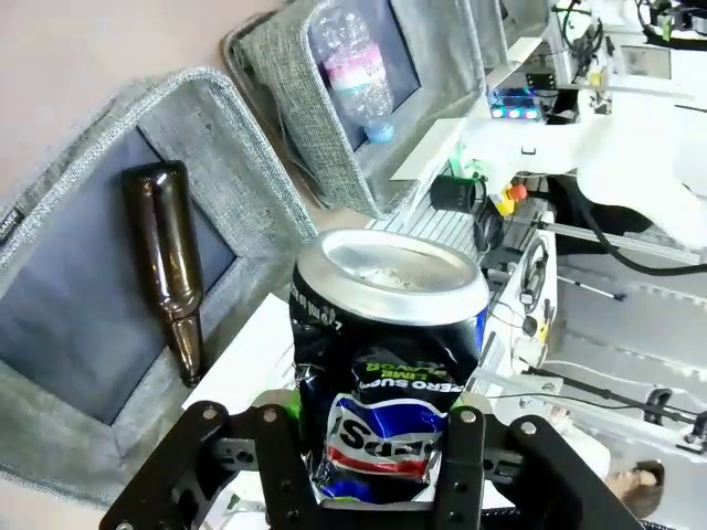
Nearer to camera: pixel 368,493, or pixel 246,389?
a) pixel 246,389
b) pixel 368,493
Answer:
b
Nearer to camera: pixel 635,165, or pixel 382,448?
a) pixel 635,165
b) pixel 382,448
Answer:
b
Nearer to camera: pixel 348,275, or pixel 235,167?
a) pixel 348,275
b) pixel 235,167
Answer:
a
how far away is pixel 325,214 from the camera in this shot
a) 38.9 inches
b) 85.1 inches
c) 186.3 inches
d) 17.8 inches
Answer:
d
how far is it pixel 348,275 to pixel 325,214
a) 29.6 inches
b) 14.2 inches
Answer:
b
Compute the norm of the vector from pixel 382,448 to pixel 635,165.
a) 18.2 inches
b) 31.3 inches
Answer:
b
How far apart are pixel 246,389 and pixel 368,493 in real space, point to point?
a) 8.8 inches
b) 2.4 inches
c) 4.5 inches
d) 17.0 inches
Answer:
a
